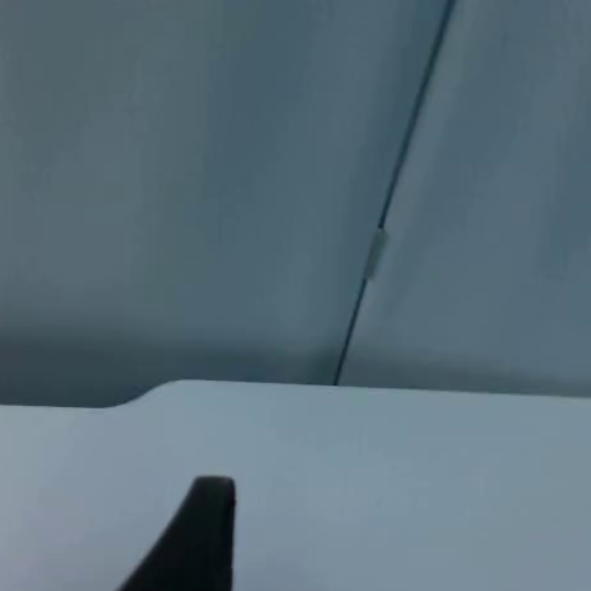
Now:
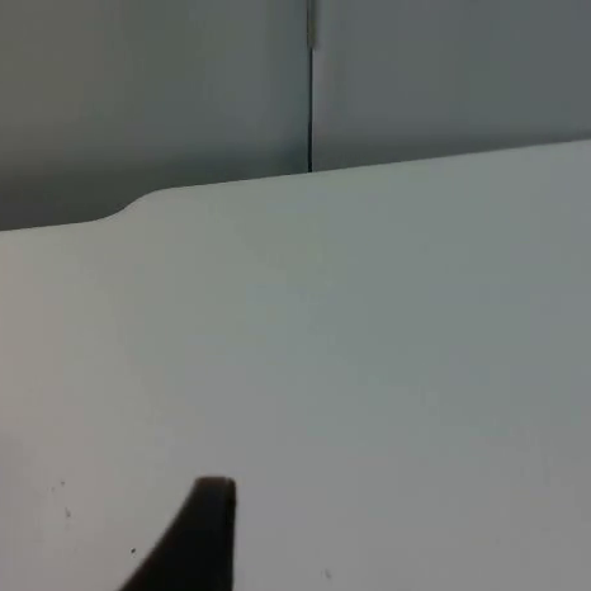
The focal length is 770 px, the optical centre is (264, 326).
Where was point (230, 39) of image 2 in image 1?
[285, 255]
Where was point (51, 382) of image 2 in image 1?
out of view
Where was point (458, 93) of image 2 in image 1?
[505, 337]
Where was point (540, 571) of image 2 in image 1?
out of view
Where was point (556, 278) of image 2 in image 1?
[579, 582]
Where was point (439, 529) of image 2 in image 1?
out of view
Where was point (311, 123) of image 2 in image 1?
[349, 337]
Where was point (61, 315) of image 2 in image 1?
[53, 530]
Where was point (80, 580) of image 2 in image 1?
out of view
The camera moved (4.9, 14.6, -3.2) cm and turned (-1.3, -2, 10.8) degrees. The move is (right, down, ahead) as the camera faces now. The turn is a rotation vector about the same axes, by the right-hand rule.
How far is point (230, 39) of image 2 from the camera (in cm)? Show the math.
Same point in image 1: (285, 255)
Lens distortion: small
With the camera's turn undone = (285, 255) rotated by (1.3, 2, -10.8) degrees = (296, 232)
Parallax in y = 232 - 39 = 193 px
Pixels from centre = 232 - 326 = -94 px
Depth = (focal length · move down - pixels from centre · move ahead) / parallax = (770 · 14.6 - (-94) · (-3.2)) / 193 = (11242 - 300.8) / 193 = 10941.2 / 193 = 56.7 cm
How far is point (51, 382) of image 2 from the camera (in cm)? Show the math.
Same point in image 1: out of view, so can't triangulate
Depth by eye ≈ 48.8 cm
